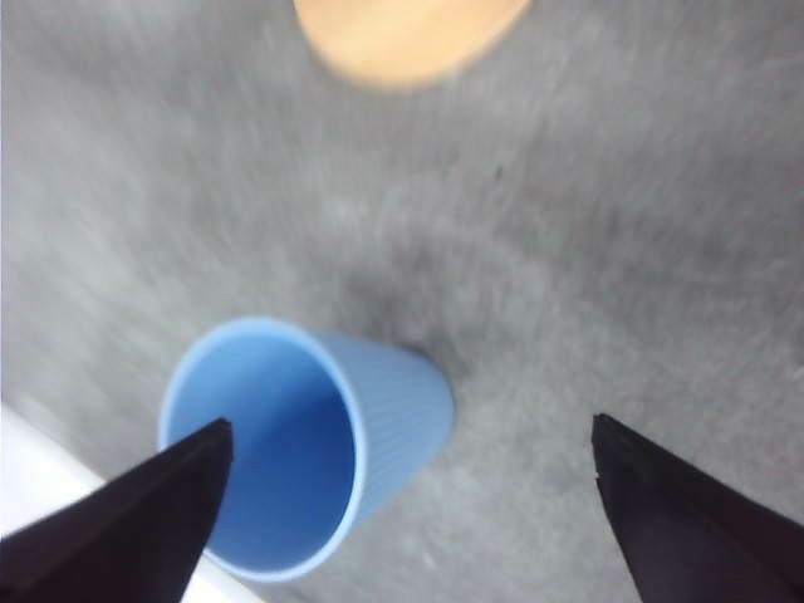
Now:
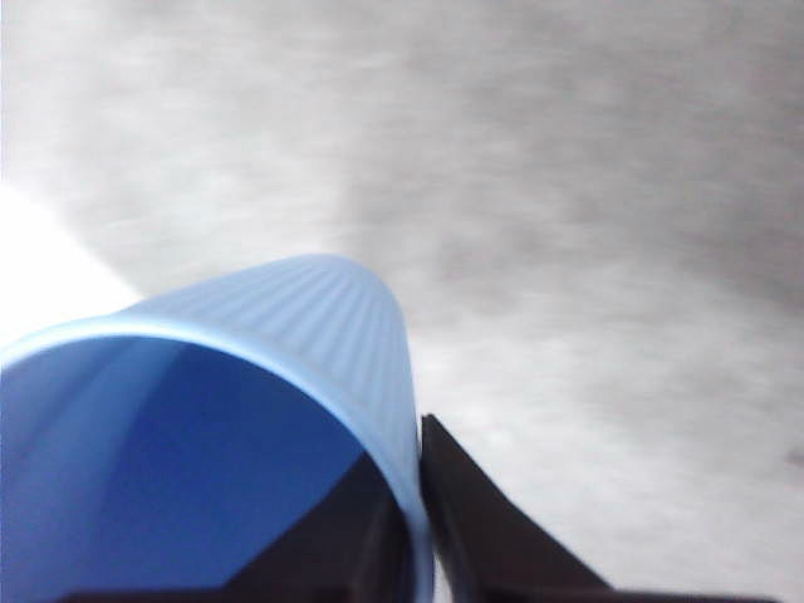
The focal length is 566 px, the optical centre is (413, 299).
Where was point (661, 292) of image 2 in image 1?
[518, 420]
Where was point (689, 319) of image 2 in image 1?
[539, 437]
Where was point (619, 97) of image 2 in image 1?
[468, 298]
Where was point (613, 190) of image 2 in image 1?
[476, 355]
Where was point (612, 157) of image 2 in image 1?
[471, 334]
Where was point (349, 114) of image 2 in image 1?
[301, 325]
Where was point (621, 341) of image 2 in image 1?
[501, 460]
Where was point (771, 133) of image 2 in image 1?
[557, 310]
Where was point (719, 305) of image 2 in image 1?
[555, 424]
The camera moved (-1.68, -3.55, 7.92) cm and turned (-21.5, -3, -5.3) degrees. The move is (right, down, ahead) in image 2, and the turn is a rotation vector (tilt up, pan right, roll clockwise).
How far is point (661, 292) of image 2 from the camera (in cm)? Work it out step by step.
Match in image 1: (518, 420)
Lens distortion: small
Corrected for the turn = (518, 420) rotated by (21.5, 3, 5.3) degrees = (546, 216)
Disparity in x = 546 − 661 = -115 px
Pixels from centre = 546 − 413 = 133 px
Depth = (focal length × move right − pixels from centre × move ahead) / disparity = (566 × (-1.68) − 133 × 7.92) / (-115) = (-950.88 − 1053.36) / (-115) = -2004.24 / (-115) = 17.4 cm
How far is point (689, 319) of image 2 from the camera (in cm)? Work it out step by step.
Match in image 1: (539, 437)
Lens distortion: small
Corrected for the turn = (539, 437) rotated by (21.5, 3, 5.3) degrees = (564, 234)
Disparity in x = 564 − 689 = -125 px
Pixels from centre = 564 − 413 = 151 px
Depth = (focal length × move right − pixels from centre × move ahead) / disparity = (566 × (-1.68) − 151 × 7.92) / (-125) = (-950.88 − 1195.92) / (-125) = -2146.8 / (-125) = 17.2 cm
